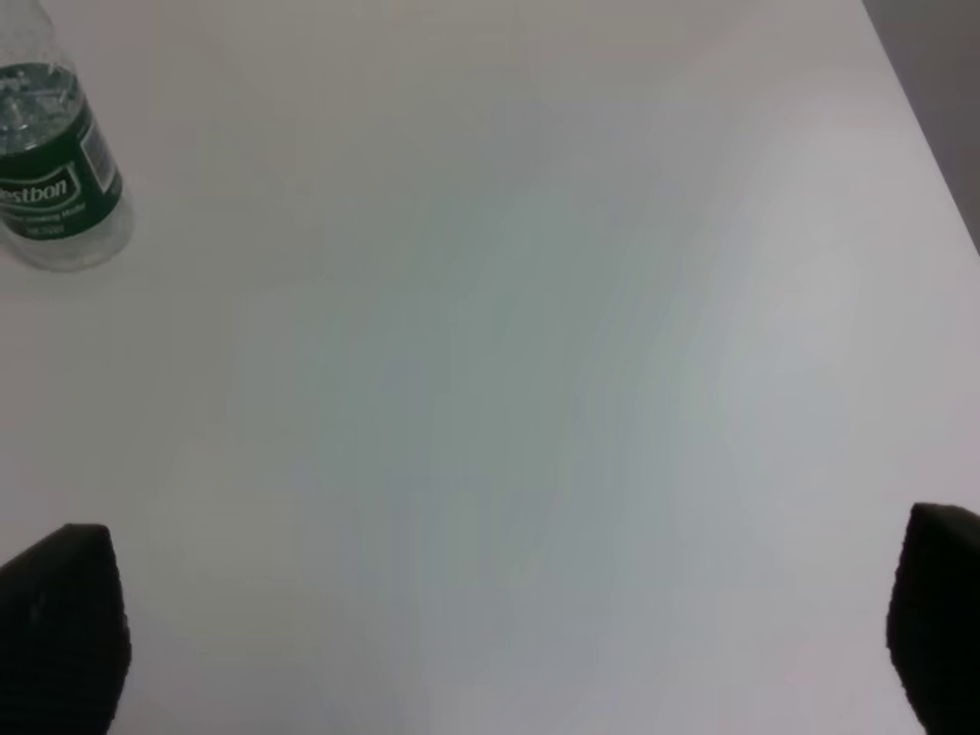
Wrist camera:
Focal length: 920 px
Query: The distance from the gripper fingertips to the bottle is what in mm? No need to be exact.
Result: 309
